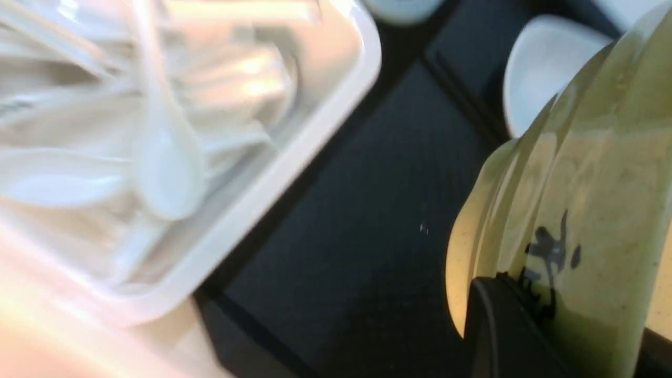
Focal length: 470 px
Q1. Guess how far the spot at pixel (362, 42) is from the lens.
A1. 30.7 centimeters

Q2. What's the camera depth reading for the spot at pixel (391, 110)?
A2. 40.9 centimeters

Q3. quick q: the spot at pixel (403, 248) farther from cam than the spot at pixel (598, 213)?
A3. yes

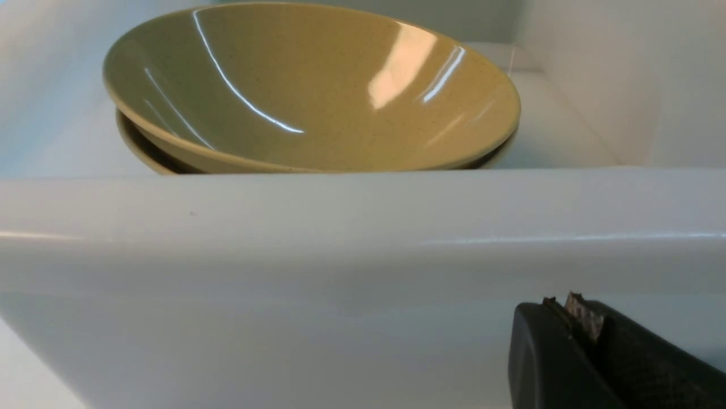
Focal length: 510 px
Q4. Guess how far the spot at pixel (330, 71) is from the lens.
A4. 37.4 centimeters

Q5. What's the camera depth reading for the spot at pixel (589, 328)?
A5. 10.2 centimeters

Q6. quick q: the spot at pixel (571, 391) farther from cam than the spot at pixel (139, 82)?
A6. no

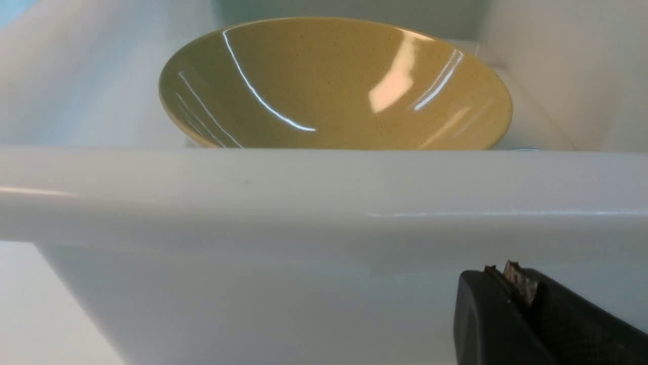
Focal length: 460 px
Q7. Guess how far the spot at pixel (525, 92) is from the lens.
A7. 46.3 centimeters

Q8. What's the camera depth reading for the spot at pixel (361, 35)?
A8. 36.9 centimeters

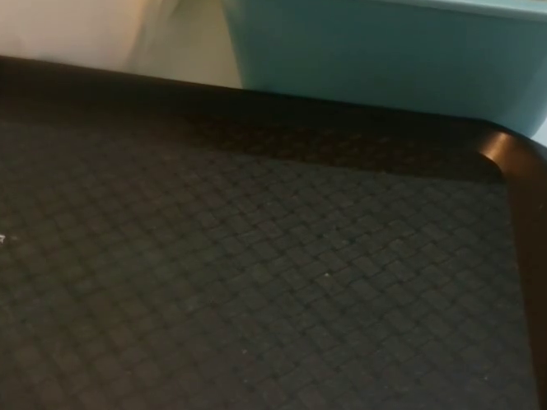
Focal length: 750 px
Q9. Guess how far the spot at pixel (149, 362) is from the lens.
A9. 28.3 centimeters

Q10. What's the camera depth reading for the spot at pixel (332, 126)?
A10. 40.3 centimeters

